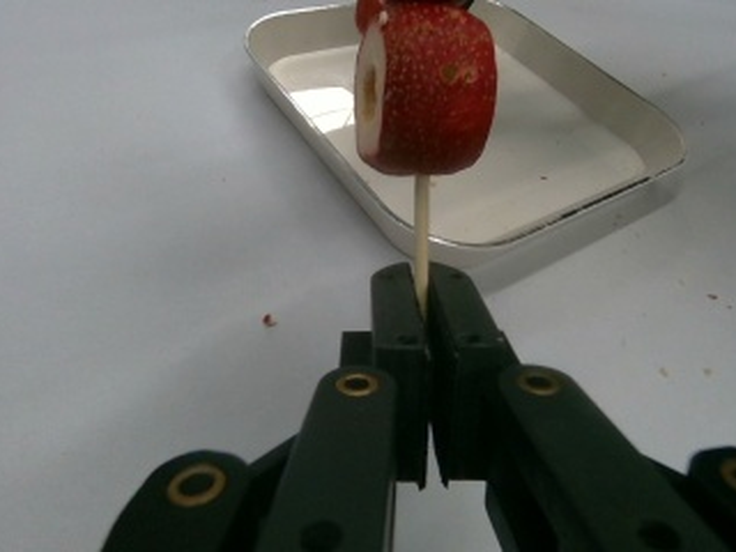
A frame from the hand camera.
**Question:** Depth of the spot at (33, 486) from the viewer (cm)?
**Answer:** 10.8 centimeters or so.

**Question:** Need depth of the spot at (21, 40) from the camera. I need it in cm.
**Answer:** It's 21.0 centimeters away.

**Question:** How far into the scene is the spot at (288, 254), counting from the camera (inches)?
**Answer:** 6.3 inches.

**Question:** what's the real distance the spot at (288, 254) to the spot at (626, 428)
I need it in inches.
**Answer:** 4.4 inches

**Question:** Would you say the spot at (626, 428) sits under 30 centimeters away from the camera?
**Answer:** yes

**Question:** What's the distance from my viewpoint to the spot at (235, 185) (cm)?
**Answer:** It's roughly 17.6 centimeters from the lens.

